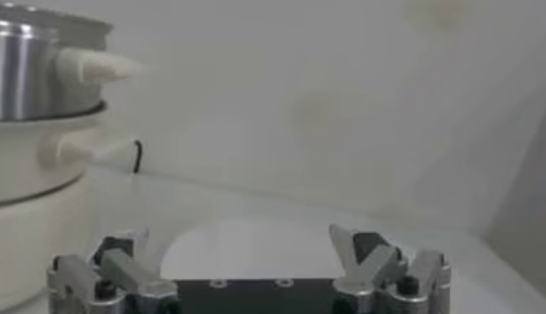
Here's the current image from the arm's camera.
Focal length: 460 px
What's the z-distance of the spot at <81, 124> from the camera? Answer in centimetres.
Close to 33.0cm.

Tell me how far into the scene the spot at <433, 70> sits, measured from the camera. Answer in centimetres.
That's 69.7cm.

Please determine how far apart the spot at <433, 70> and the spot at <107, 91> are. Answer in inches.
19.5in or so.

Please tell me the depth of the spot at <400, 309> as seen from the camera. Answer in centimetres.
Close to 15.4cm.

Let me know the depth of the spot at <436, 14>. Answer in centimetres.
I'd estimate 68.2cm.

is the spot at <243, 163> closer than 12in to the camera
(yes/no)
No.

